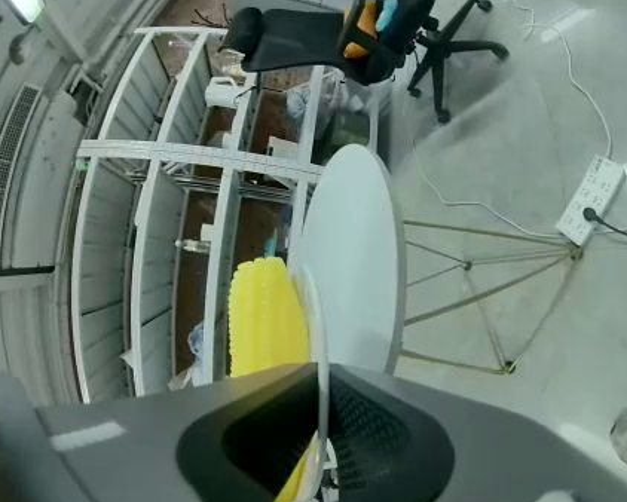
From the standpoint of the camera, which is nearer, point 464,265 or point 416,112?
point 464,265

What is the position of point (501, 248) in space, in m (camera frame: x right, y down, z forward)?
(0.618, -0.010, 0.606)

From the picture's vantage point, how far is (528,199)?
513 mm

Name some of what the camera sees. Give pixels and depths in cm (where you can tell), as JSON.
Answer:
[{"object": "corn", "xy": [263, 315]}, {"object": "plate", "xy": [321, 324]}, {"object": "table", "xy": [358, 265], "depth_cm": 22.7}]

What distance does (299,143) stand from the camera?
1455mm

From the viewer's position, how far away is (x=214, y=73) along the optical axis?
4.965 feet

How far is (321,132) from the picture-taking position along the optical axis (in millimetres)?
1520

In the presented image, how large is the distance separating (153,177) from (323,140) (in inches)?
42.66

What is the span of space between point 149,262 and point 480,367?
1653mm

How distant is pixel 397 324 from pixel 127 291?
2035 mm

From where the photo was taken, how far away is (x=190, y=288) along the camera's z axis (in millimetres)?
1649

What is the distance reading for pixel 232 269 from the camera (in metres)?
1.676

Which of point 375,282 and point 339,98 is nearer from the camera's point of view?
point 375,282

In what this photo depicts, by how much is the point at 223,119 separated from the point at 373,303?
2.103m

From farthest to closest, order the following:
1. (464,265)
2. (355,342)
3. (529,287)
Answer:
1. (464,265)
2. (529,287)
3. (355,342)

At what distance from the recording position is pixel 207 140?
1679 mm

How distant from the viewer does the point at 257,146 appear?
1.763 m

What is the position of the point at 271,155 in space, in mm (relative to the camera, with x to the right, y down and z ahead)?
(-288, -646, 1445)
